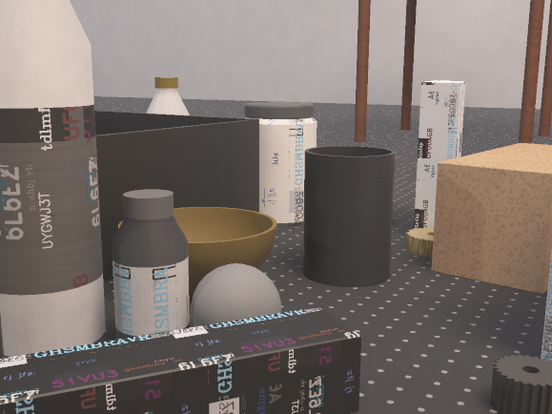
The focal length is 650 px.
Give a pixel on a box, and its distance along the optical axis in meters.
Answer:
(163,388), 0.286 meters

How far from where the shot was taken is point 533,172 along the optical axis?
50.5 cm

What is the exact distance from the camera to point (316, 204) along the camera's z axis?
52.9 cm

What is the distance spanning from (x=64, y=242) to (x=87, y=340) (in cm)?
6.7

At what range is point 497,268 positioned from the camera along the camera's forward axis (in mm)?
535

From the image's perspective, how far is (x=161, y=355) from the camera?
30.1 cm

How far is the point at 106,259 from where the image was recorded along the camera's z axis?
538mm

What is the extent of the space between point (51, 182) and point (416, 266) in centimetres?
33.7

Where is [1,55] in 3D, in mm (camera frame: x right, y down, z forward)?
(-151, -83, 358)

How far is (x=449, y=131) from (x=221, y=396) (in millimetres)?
430

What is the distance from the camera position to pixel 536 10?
1366mm

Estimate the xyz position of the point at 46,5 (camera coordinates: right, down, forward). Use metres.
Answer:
(-0.130, -0.114, 0.370)

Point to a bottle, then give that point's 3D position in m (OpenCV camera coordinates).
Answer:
(150, 266), at (-0.074, 0.035, 0.382)

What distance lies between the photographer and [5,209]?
376mm

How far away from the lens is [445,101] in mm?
642

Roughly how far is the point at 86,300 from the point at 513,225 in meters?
0.330
